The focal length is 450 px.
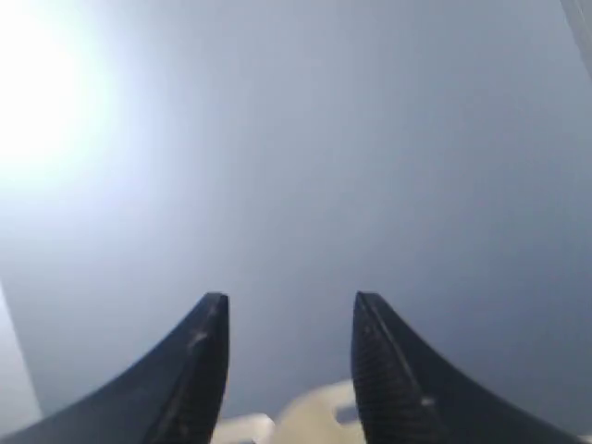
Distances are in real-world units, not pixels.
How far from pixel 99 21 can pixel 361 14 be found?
605 mm

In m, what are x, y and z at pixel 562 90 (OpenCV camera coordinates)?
(0.529, -0.223, 0.909)

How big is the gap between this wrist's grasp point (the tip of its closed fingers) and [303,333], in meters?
0.92

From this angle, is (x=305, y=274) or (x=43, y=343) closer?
(x=305, y=274)

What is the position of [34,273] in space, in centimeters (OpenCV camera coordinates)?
(-64.0, 17.4, 113.2)

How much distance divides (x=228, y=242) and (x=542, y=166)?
677 mm

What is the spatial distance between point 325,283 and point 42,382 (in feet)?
2.48

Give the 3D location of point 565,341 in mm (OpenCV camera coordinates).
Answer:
(525, 270, 893)

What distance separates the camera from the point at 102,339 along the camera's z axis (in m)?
1.10

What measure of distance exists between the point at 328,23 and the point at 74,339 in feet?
3.12

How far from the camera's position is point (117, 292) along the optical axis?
1092 mm

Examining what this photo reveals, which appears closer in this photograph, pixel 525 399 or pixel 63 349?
pixel 525 399

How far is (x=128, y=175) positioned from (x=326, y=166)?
46.8 cm

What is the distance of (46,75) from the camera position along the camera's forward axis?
110.3 cm

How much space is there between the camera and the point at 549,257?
906 millimetres

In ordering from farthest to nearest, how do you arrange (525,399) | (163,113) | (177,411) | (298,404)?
(163,113)
(525,399)
(298,404)
(177,411)

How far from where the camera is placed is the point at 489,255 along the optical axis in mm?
931

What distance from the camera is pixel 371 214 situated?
0.98m

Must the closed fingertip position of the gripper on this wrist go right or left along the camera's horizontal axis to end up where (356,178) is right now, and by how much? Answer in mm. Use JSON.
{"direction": "right", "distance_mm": 134}

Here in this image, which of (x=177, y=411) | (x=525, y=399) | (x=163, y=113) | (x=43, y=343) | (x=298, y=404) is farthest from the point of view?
(x=43, y=343)

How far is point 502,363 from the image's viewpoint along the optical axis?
3.008 feet

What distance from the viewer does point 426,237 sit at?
95.7 centimetres

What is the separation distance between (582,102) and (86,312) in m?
1.18

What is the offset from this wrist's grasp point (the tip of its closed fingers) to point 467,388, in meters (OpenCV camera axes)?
(0.029, -0.001, -0.044)

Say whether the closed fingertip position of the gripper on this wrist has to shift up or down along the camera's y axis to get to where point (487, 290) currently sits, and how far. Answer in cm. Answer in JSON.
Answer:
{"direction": "down", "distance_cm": 14.7}

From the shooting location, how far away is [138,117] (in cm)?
106.2

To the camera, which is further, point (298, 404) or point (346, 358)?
point (346, 358)
